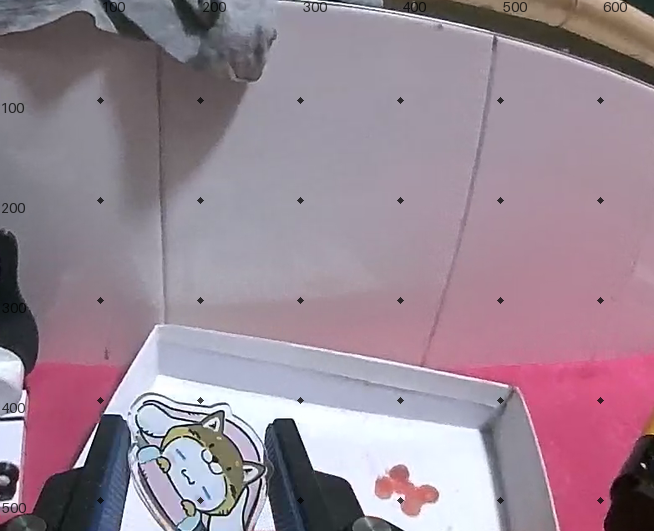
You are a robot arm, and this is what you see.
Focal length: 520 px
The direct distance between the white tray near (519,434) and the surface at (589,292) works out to 16.1 centimeters.
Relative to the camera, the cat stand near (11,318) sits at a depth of 25.6 centimeters.
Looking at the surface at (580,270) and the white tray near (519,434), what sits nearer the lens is the white tray near (519,434).
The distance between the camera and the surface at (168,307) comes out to 32.0 centimeters.
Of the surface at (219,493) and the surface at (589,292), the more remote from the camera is the surface at (589,292).
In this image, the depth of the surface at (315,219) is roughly 31.5 centimeters.
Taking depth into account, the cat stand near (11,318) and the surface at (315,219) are 19.2 centimeters apart.
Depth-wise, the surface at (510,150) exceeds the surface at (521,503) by 5.0 centimeters.
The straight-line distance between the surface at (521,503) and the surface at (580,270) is 19.7 centimeters.
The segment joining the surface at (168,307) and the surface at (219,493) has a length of 23.1 centimeters.
